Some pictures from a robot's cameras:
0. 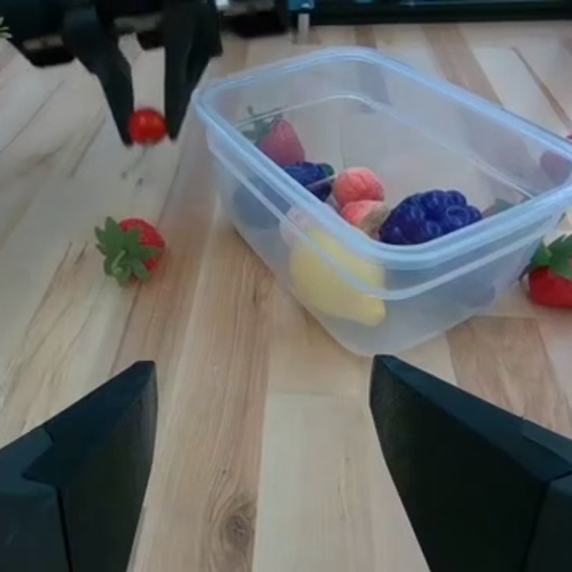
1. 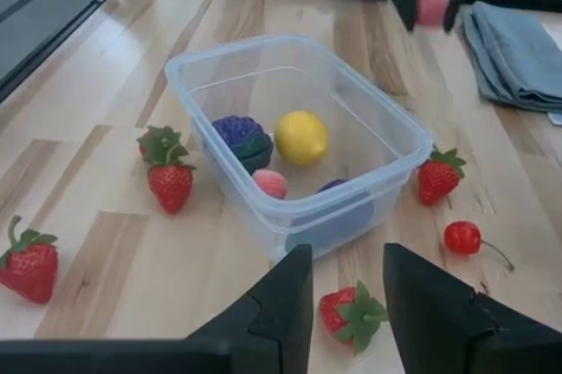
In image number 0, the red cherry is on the left.
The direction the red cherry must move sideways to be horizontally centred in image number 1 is left.
